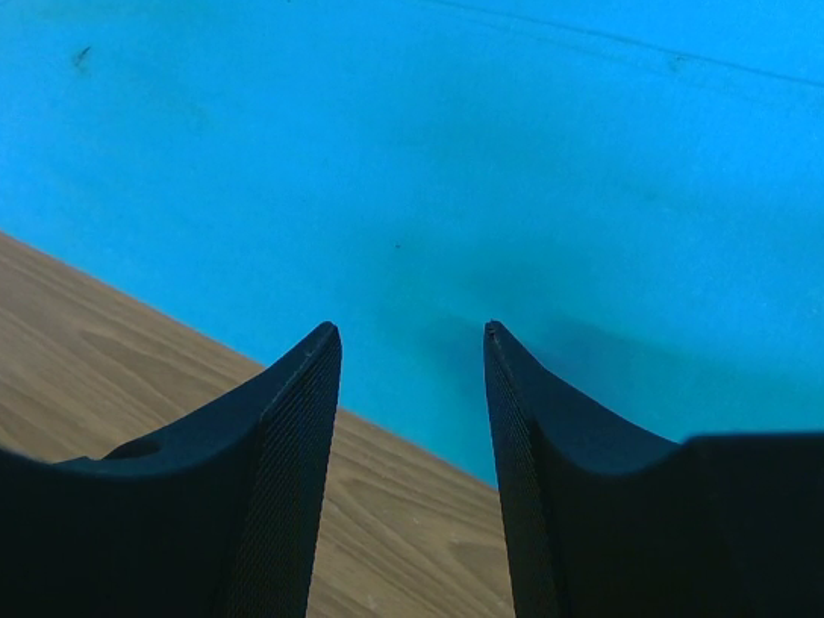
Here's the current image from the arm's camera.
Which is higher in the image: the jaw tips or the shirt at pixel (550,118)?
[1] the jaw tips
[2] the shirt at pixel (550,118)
2
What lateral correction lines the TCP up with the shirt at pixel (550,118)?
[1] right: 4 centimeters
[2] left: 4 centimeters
1
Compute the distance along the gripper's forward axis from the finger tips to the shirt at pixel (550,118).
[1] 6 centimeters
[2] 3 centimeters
1
